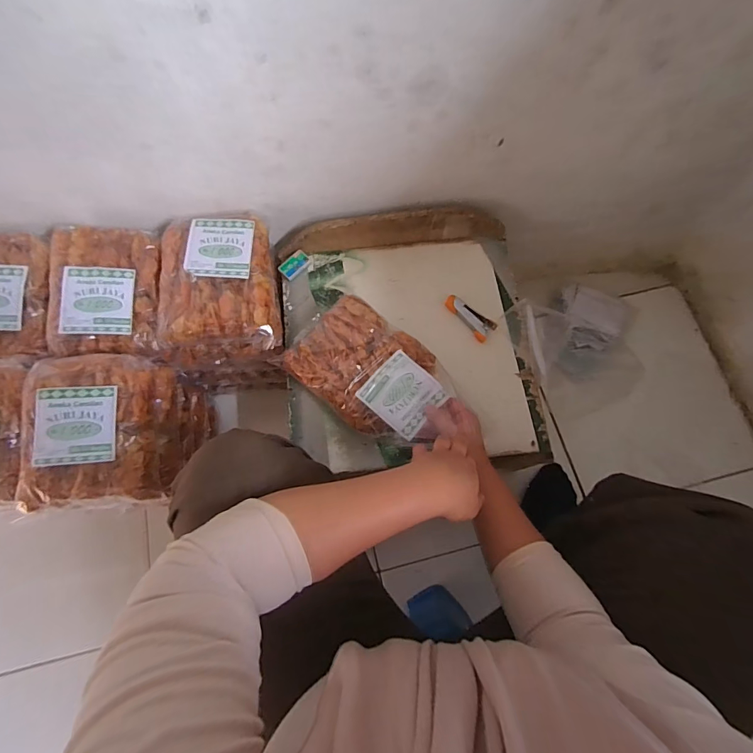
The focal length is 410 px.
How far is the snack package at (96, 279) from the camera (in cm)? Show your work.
Edge pixels: (101, 227), (101, 353)
Actual span ≈ 18.8 cm
Span in the image = 353 − 227 = 126 px
Distance from the camera = focal length × actual span / span in the image = 410 × 18.8 / 126 = 61.2 cm
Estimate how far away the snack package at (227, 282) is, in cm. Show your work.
Edge pixels: (217, 216), (217, 365)
Actual span ≈ 23.7 cm
Span in the image = 365 − 216 = 149 px
Distance from the camera = focal length × actual span / span in the image = 410 × 23.7 / 149 = 65.2 cm
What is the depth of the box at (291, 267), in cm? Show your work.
Edge pixels: (282, 277), (308, 256)
Actual span ≈ 5.6 cm
Span in the image = √((308 − 282)² + (277 − 256)²) = 33 px
Distance from the camera = focal length × actual span / span in the image = 410 × 5.6 / 33 = 69.6 cm
